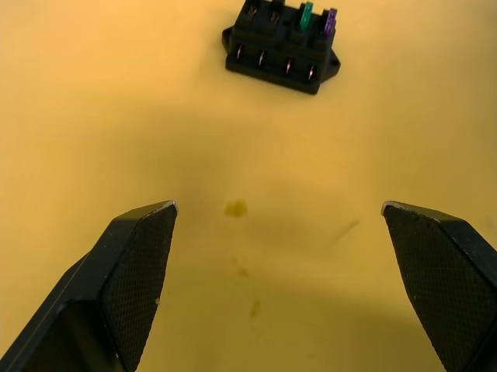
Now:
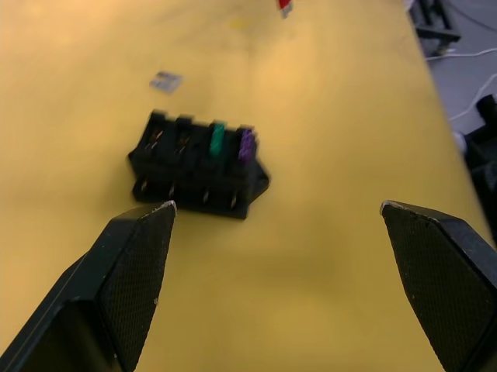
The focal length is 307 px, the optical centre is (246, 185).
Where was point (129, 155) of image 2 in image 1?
[225, 31]
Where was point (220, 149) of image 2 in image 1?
[307, 24]
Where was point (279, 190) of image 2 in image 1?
[346, 78]
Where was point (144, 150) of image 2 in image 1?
[244, 19]
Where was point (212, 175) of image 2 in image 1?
[298, 46]
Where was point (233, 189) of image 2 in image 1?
[312, 63]
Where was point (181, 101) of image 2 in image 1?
out of view
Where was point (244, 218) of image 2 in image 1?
[315, 93]
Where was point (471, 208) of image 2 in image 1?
out of view
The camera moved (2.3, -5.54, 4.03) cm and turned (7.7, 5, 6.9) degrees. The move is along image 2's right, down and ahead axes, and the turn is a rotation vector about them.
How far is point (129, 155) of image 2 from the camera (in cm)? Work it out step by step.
Same point in image 1: (225, 31)
Lens distortion: small
Corrected for the turn = (225, 31) rotated by (-7.7, -5, -6.9) degrees = (185, 83)
Disparity in y = 83 − 155 = -72 px
Pixels from centre = 83 − 185 = -102 px
Depth = (focal length × move down − pixels from centre × move ahead) / disparity = (307 × (-5.54) − (-102) × 4.03) / (-72) = (-1700.78 − (-411.06)) / (-72) = -1289.72 / (-72) = 17.9 cm
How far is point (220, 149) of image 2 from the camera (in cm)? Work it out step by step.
Same point in image 1: (307, 24)
Lens distortion: small
Corrected for the turn = (307, 24) rotated by (-7.7, -5, -6.9) degrees = (261, 71)
Disparity in y = 71 − 149 = -78 px
Pixels from centre = 71 − 185 = -114 px
Depth = (focal length × move down − pixels from centre × move ahead) / disparity = (307 × (-5.54) − (-114) × 4.03) / (-78) = (-1700.78 − (-459.42)) / (-78) = -1241.36 / (-78) = 15.9 cm
